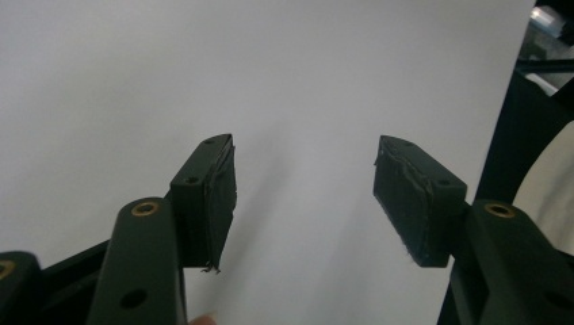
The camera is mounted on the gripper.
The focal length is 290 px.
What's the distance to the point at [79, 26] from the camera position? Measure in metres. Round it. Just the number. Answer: 0.16
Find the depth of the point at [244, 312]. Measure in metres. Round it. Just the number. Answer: 0.14
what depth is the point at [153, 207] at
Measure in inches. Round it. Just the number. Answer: 3
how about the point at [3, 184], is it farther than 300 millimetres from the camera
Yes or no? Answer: no
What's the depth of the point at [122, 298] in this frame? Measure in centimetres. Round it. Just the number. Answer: 5
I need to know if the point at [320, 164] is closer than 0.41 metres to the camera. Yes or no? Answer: yes
